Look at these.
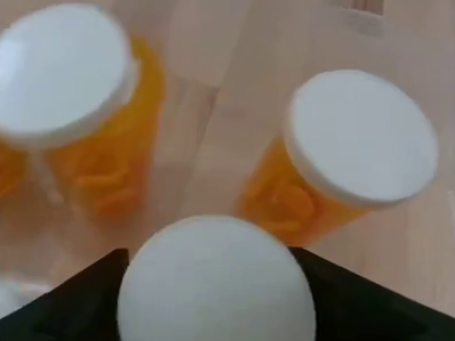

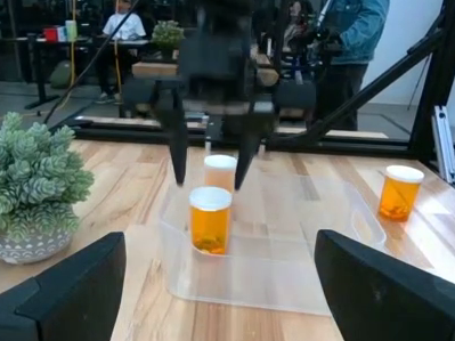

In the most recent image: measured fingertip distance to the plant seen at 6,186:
29 centimeters
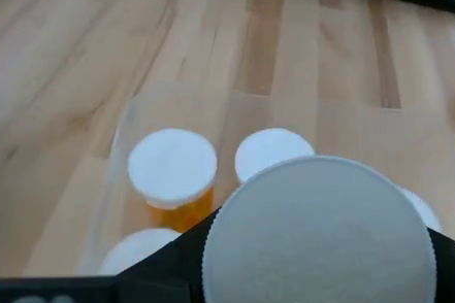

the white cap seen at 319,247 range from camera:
7 centimeters
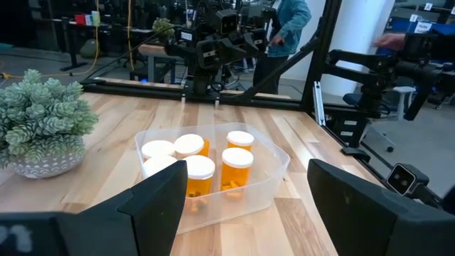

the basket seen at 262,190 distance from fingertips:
23 centimeters
